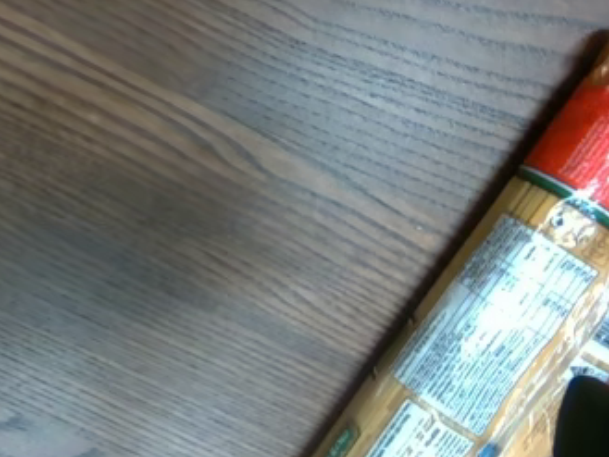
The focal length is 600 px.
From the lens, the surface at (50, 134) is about 23.5 centimetres away.
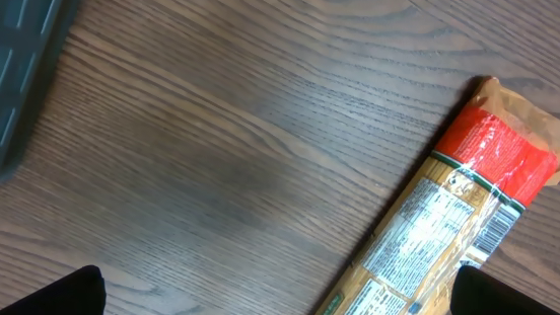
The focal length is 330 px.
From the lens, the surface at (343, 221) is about 26.6 centimetres away.
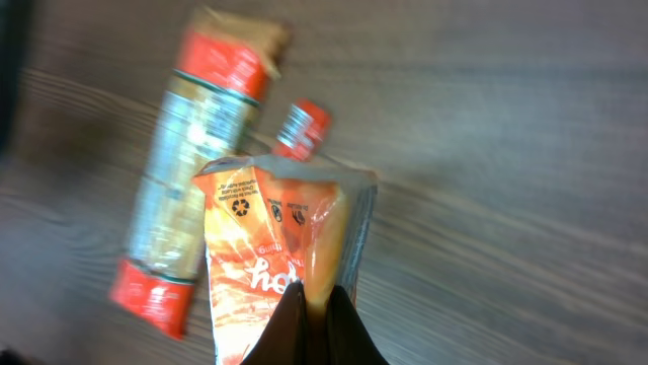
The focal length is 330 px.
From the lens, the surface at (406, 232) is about 26.1 centimetres away.
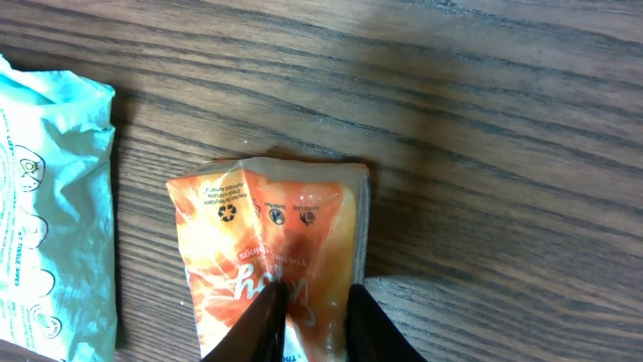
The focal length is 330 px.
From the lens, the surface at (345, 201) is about 8.3 centimetres away.
